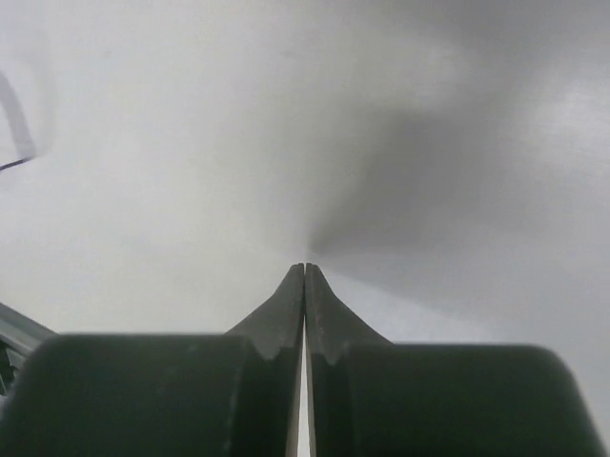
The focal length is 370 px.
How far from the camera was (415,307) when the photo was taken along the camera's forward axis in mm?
149

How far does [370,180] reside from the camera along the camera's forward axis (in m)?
0.134

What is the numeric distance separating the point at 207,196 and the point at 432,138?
0.098 m

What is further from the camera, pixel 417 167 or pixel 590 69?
pixel 417 167

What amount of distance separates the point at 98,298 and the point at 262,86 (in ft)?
0.593

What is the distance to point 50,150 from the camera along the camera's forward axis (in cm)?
19.6

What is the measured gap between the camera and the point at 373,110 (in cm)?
12.5

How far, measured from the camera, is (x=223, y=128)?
5.89 inches

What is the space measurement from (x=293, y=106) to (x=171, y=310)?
0.139 metres

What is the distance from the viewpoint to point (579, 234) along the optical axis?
115 millimetres

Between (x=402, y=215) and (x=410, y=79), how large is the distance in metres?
0.046

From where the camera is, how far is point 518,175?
115mm

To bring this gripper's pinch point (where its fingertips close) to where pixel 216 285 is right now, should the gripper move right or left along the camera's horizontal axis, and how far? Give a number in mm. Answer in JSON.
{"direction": "left", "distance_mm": 44}

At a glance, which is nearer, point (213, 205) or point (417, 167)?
point (417, 167)

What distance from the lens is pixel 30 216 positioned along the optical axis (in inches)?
9.02

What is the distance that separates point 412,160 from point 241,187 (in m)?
0.071

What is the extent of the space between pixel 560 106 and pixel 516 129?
0.012 m

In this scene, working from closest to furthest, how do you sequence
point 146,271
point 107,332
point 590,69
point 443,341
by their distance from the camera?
point 590,69, point 443,341, point 146,271, point 107,332

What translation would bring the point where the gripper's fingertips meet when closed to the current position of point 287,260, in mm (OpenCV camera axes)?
(-7, -6, 15)

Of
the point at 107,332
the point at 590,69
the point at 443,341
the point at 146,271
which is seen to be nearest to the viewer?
the point at 590,69

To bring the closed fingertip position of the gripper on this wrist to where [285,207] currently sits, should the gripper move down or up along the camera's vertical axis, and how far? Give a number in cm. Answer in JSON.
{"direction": "up", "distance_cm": 2.8}

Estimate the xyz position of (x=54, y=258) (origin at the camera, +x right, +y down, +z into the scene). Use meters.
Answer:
(-0.162, 0.016, 0.237)

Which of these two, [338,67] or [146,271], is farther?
[146,271]

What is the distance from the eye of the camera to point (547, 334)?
0.432ft

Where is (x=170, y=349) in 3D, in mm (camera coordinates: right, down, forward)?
(-12, 10, 33)

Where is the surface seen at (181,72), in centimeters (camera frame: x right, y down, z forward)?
(-5.0, -6.4, 14.7)

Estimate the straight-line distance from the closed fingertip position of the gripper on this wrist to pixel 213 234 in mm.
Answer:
52
